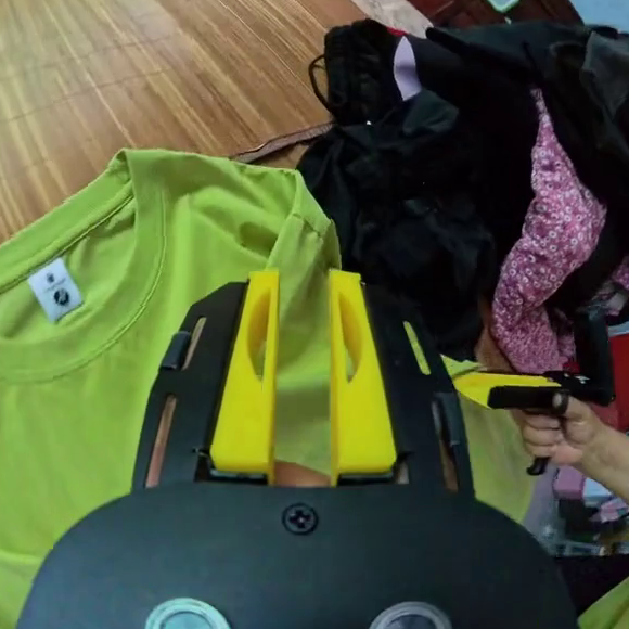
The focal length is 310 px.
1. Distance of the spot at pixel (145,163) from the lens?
214 mm.
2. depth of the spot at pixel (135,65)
235 mm.
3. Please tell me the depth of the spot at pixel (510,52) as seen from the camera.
301 mm.
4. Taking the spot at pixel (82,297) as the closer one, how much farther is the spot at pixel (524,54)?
113 mm.
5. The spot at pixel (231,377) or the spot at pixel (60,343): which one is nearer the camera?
The spot at pixel (231,377).
